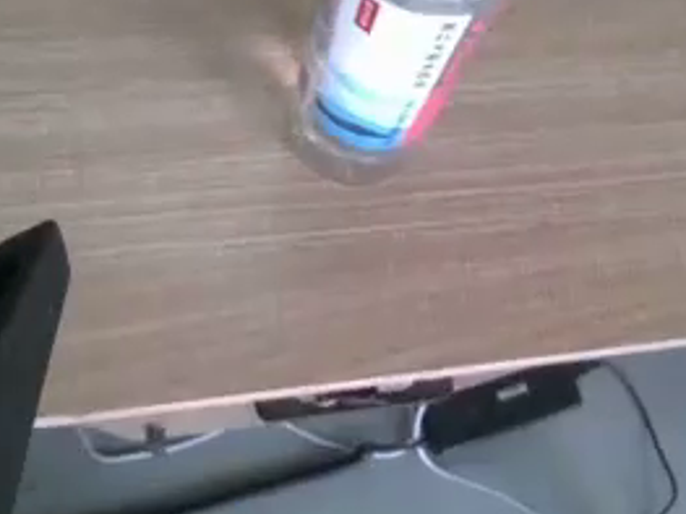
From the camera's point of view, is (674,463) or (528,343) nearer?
(528,343)

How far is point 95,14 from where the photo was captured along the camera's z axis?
388 millimetres

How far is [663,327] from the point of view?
1.290ft

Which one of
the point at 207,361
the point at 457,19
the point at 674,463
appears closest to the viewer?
the point at 457,19

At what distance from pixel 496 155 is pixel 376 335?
4.15 inches

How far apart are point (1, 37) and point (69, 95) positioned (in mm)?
40

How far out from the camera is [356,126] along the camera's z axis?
33.8 centimetres

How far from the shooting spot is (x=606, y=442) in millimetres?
1166

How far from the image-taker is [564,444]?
1155 mm

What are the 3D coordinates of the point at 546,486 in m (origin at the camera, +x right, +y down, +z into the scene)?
(0.275, 0.310, 1.138)

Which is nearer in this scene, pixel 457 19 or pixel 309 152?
pixel 457 19

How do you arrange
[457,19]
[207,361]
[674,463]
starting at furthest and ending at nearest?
[674,463], [207,361], [457,19]

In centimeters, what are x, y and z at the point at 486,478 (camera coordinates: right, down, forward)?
(19.2, 29.6, 112.4)

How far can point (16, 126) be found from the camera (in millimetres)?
371

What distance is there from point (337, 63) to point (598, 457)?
987 mm

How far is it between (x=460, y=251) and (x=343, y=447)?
2.428ft

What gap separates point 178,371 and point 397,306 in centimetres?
10.0

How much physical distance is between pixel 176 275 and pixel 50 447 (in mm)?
738

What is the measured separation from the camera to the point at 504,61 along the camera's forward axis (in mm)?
417

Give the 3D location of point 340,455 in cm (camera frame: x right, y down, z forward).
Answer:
(-0.3, 25.6, 108.8)

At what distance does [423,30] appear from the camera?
0.913ft

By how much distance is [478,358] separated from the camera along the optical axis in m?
0.378
